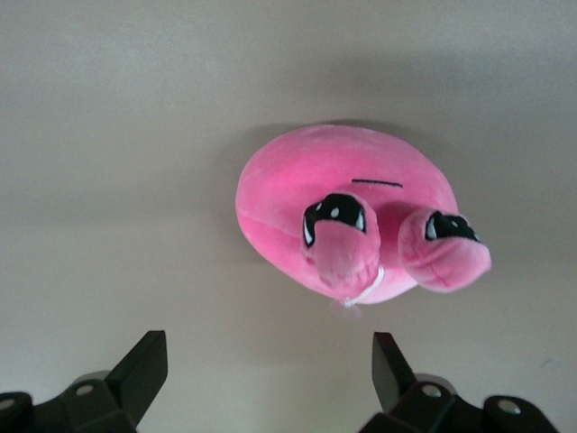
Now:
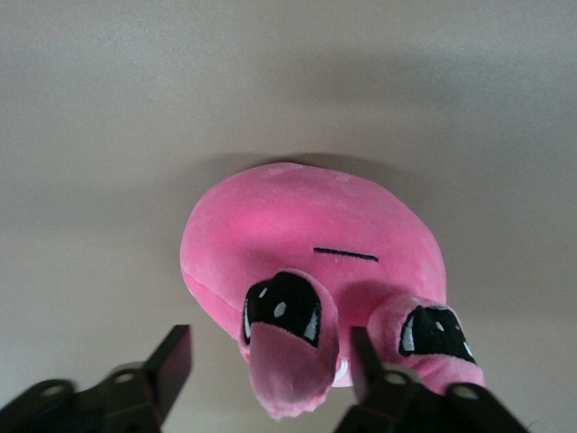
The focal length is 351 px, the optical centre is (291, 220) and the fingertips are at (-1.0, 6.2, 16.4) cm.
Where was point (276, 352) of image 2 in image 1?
[337, 236]
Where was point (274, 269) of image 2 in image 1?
[323, 194]
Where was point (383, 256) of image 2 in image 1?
[406, 183]
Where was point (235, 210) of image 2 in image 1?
[285, 159]
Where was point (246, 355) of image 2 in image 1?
[307, 259]
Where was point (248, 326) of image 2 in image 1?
[308, 233]
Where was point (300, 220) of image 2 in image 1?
[339, 160]
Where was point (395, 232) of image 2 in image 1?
[414, 167]
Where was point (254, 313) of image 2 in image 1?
[315, 219]
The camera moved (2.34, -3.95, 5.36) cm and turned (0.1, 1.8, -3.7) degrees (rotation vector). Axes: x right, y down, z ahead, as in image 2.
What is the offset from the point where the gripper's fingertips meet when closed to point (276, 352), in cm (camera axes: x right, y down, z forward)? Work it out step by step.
In image 1: (337, 236)
Lens distortion: small
Corrected for the turn = (337, 236) rotated by (-0.1, -1.8, 3.7) degrees = (325, 239)
Disparity in y = 239 - 352 = -113 px
Pixels from centre = 239 - 220 = 19 px
Depth = (focal length * move down - pixels from centre * move ahead) / disparity = (351 * (-3.95) - 19 * 5.36) / (-113) = (-1386.45 - 101.84) / (-113) = -1488.29 / (-113) = 13.2 cm
Right of the camera = (x - centre x) * depth / focal length = (276 - 291) * 13.2 / 351 = -0.6 cm
Down from the camera = (y - centre y) * depth / focal length = (352 - 220) * 13.2 / 351 = 5.0 cm
From the fingertips = (right, down, depth) - fingertips = (-0.6, 5.0, 13.2) - (-1.0, 6.2, 16.4) = (0.4, -1.2, -3.2) cm
If I closed now, would that point be between the fingertips? maybe
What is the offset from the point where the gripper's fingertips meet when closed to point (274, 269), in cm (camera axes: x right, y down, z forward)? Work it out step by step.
In image 1: (323, 194)
Lens distortion: small
Corrected for the turn = (323, 194) rotated by (-0.1, -1.8, 3.7) degrees = (313, 196)
Disparity in y = 196 - 269 = -73 px
Pixels from centre = 196 - 220 = -24 px
Depth = (focal length * move down - pixels from centre * move ahead) / disparity = (351 * (-3.95) - (-24) * 5.36) / (-73) = (-1386.45 - (-128.64)) / (-73) = -1257.81 / (-73) = 17.2 cm
Right of the camera = (x - centre x) * depth / focal length = (274 - 291) * 17.2 / 351 = -0.8 cm
Down from the camera = (y - centre y) * depth / focal length = (269 - 220) * 17.2 / 351 = 2.4 cm
From the fingertips = (right, down, depth) - fingertips = (-0.8, 2.4, 17.2) - (-1.0, 6.2, 16.4) = (0.2, -3.8, 0.8) cm
If I closed now, would that point be between the fingertips? no
